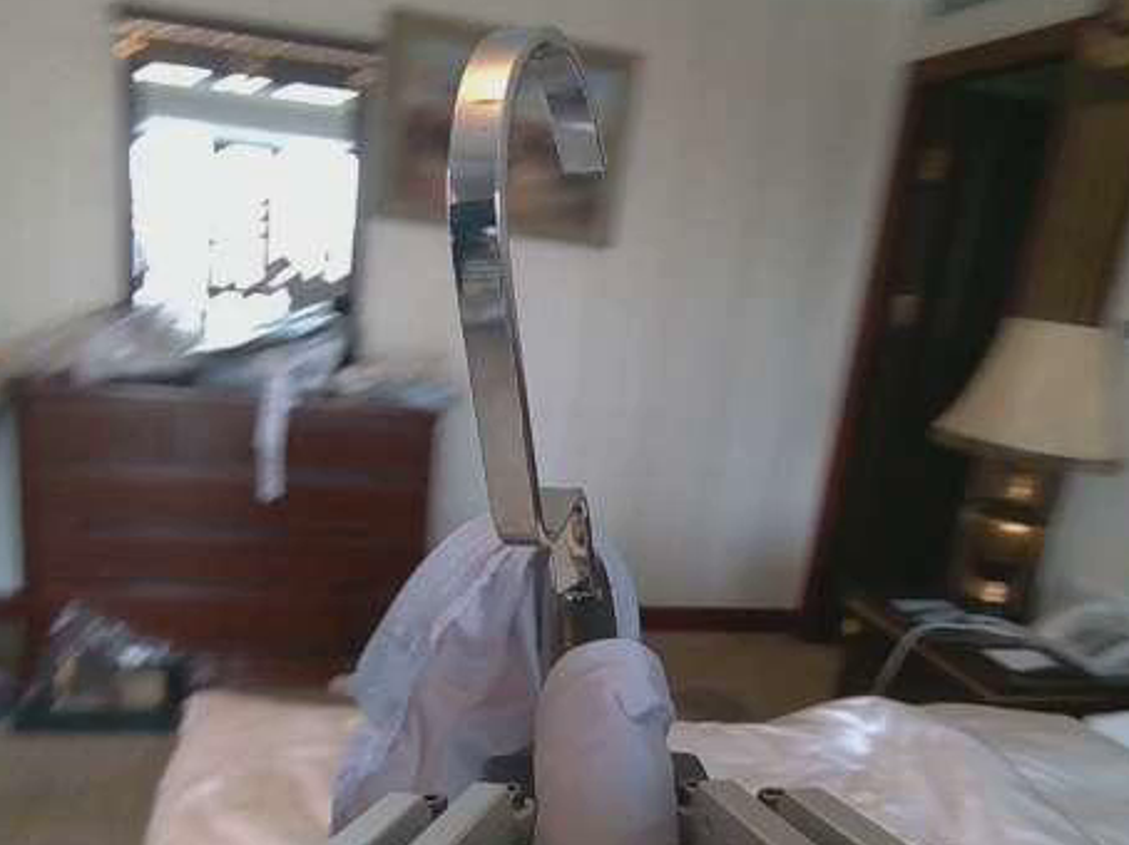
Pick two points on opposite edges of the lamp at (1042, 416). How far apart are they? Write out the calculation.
Real size ≈ 74.1 cm
Opposite edges: (953, 567), (1094, 330)
Size in pixels = √((1094 - 953)² + (567 - 330)²) = 276 px
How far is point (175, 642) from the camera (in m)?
2.959
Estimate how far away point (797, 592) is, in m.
3.994
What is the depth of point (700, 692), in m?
3.360
